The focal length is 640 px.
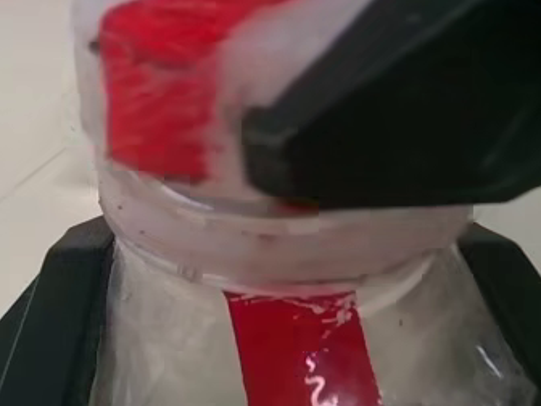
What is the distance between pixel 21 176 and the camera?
1.142ft

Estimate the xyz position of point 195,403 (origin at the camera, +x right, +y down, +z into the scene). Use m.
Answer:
(-0.007, 0.019, 0.062)

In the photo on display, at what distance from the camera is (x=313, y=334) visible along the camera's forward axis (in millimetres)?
64

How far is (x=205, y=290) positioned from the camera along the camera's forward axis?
0.064m

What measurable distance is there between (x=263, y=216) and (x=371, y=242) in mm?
11

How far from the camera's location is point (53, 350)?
6.3 centimetres

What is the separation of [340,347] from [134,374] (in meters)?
0.021

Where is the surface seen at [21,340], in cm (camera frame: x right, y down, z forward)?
(-2.5, 1.4, 6.4)

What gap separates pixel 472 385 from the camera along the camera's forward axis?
0.065m

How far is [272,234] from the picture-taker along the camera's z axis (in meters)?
0.059

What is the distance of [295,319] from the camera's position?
64 mm

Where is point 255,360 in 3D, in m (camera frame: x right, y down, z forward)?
(-0.002, 0.015, 0.062)

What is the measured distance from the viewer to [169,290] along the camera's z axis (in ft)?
0.213

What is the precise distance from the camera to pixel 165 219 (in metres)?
0.060

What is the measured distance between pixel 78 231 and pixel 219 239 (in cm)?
2.8

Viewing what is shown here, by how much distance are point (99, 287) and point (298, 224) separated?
0.025 m
